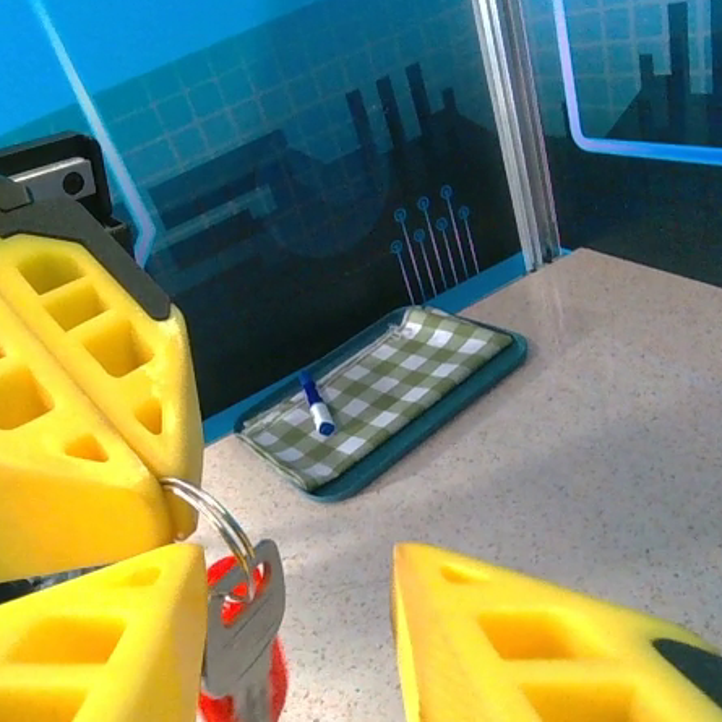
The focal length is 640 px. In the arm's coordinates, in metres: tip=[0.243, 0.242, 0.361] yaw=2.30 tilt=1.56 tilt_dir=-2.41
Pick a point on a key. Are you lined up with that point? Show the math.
Key: pixel (237, 664)
Spot straight below the gripper: below the image
Offset right in the image ≈ -0.018 m
Offset up in the image ≈ 0.003 m
Image right, in the arm's axes = (cos(yaw), sin(yaw)) = (cos(2.30), sin(2.30)) = (-0.666, 0.746)
Image up, in the arm's axes = (-sin(yaw), cos(yaw)) = (-0.746, -0.666)
Move = offset right × image right + offset up × image up = -0.018 × (-0.666, 0.746) + 0.003 × (-0.746, -0.666) = (0.010, -0.015) m
New position = tip + move = (0.243, 0.242) + (0.010, -0.015) = (0.253, 0.227) m
Distance to move = √(0.010² + (-0.015)²) = 0.018 m
Lined up (within 0.02 m)? 0.018 < 0.02, so yes
